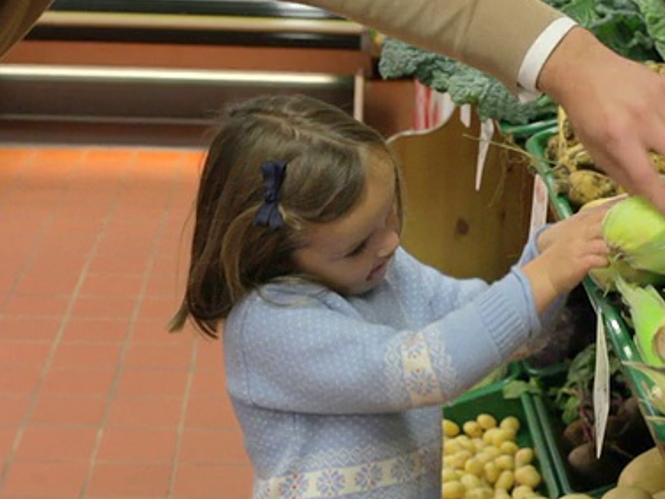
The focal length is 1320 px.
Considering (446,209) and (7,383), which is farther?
(7,383)

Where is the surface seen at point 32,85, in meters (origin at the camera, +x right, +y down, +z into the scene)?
(-1.47, -0.80, 6.57)

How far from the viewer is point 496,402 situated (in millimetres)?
3147

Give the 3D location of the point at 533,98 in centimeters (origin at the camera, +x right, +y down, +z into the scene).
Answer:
(25, -19, 161)

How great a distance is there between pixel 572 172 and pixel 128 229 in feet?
11.8

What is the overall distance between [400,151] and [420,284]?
102cm

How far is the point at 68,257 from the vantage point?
5082 mm

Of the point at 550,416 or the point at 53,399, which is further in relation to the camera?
the point at 53,399

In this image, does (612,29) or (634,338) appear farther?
(612,29)

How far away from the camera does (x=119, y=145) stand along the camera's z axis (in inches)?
249

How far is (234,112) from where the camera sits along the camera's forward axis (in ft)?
6.97

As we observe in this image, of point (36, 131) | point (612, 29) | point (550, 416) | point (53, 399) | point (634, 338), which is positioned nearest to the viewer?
point (634, 338)

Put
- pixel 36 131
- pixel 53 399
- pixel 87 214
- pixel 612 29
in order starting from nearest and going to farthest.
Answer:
pixel 612 29, pixel 53 399, pixel 87 214, pixel 36 131

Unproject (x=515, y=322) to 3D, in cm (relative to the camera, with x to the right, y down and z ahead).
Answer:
(25, 10, 182)

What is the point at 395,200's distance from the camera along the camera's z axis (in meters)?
2.06

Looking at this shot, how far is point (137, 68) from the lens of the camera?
252 inches

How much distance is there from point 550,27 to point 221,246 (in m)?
0.70

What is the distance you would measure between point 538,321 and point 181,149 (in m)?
4.62

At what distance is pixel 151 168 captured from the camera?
603cm

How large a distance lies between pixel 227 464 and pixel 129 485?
0.92 ft

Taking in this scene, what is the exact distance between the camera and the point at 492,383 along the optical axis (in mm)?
3229

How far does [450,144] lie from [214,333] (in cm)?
123

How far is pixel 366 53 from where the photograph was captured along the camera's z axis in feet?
20.0
